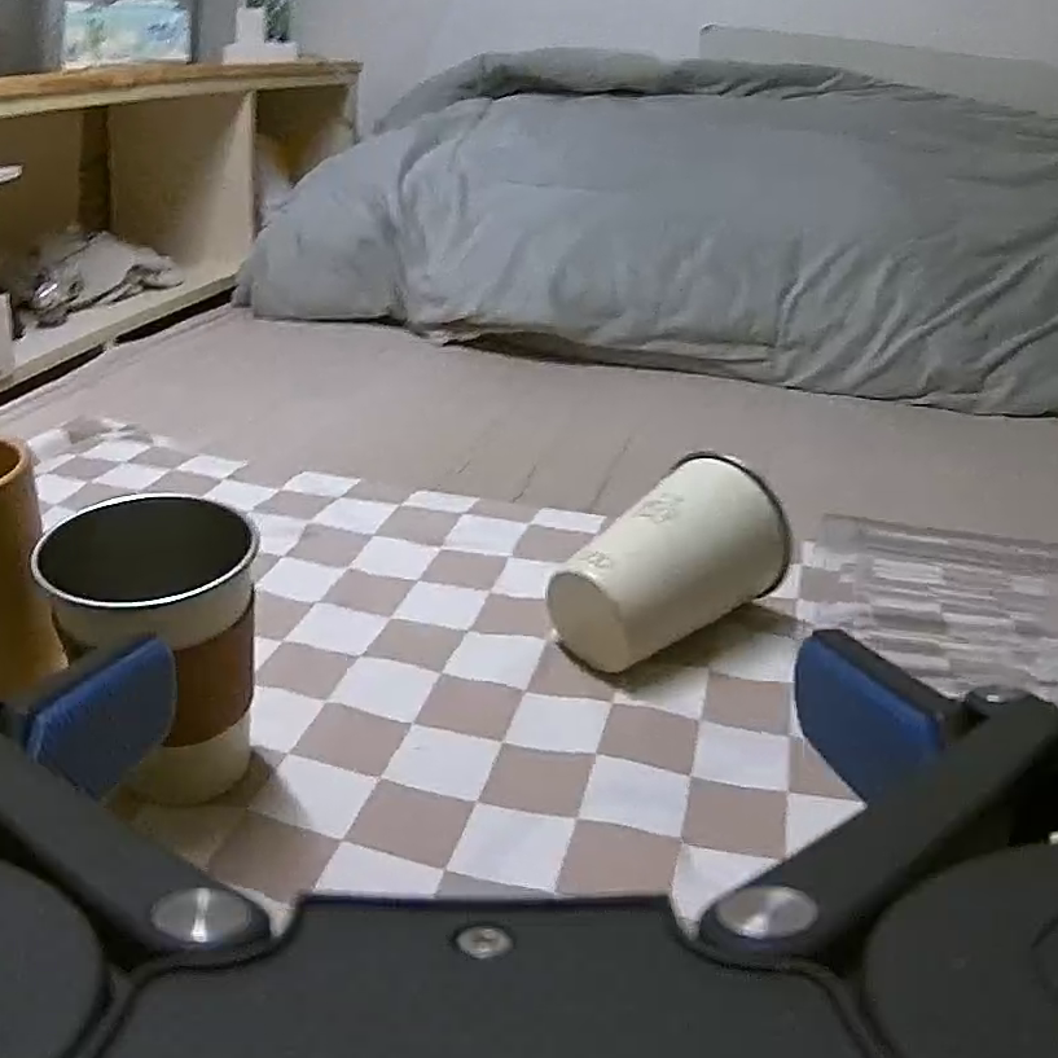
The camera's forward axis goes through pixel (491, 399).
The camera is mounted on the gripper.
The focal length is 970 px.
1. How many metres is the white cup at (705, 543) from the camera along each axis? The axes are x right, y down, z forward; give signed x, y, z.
0.097, 0.065, 0.436
